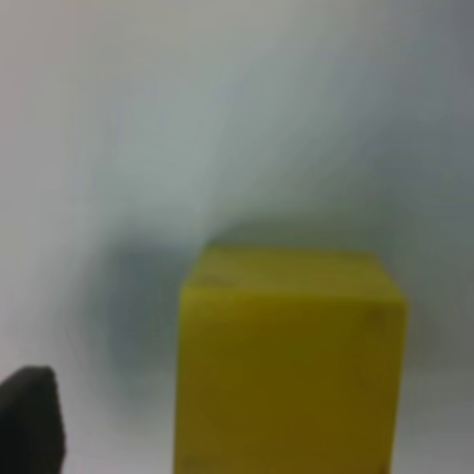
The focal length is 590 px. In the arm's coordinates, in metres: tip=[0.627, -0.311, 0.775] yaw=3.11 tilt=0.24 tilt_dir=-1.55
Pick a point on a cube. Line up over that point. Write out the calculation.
Cube: at (289, 360)
Where the gripper would land: (271, 393)
Gap right in the picture ≈ 0.004 m
Gap up in the picture ≈ 0.009 m
Picture right, in the arm's axes = (cos(yaw), sin(yaw)) = (cos(3.11), sin(3.11)) = (-1.000, 0.032)
Picture up, in the arm's axes = (-sin(yaw), cos(yaw)) = (-0.032, -1.000)
Move = gap right * picture right + gap up * picture up = 0.004 * (-1.000, 0.032) + 0.009 * (-0.032, -1.000) = (-0.004, -0.009) m
New position = tip + move = (0.627, -0.311) + (-0.004, -0.009) = (0.623, -0.320) m
Distance to move = sqrt((-0.004)^2 + (-0.009)^2) = 0.010 m
Lined up to begin with (within 0.02 m)? 0.010 < 0.02, so yes
